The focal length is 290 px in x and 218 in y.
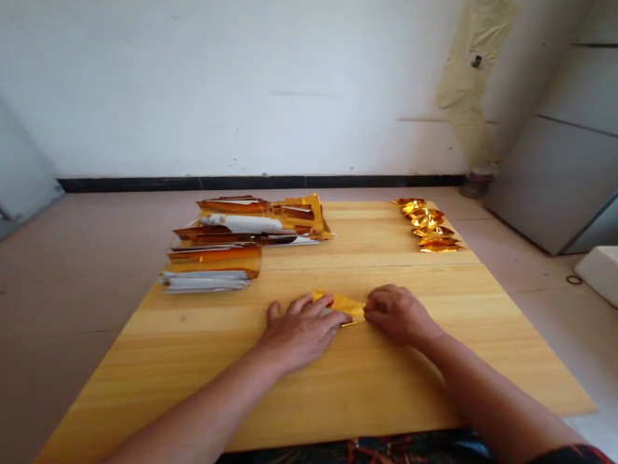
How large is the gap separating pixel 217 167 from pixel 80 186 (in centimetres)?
81.8

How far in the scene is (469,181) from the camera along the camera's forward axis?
5.788 ft

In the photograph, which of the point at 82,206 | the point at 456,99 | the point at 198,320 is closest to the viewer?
the point at 198,320

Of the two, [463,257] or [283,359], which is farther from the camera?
[463,257]

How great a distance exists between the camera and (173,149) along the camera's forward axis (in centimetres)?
160.3

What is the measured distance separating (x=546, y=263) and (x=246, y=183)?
1.753 m

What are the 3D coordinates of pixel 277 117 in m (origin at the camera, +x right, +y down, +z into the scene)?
(-0.165, -0.799, 1.512)

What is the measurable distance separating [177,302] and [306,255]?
9.17 inches

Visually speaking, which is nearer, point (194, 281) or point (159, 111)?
point (194, 281)

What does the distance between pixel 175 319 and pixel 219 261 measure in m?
0.130

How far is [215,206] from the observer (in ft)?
2.247

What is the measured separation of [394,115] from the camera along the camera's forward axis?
4.920ft

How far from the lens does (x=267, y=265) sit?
586mm

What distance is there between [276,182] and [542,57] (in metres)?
1.643

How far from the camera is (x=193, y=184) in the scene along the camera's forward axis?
189.0 cm

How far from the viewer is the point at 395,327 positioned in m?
0.400

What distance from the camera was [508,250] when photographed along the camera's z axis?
1405 millimetres

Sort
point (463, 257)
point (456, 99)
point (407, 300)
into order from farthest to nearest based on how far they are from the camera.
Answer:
point (456, 99)
point (463, 257)
point (407, 300)

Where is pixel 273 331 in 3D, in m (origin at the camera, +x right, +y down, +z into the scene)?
(-0.044, 0.171, 0.422)

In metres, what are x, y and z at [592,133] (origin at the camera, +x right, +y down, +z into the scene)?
(1.136, -0.518, 0.987)

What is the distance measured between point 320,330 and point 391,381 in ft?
0.388

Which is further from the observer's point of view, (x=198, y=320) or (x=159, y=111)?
(x=159, y=111)

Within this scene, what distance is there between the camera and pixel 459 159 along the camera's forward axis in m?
1.725
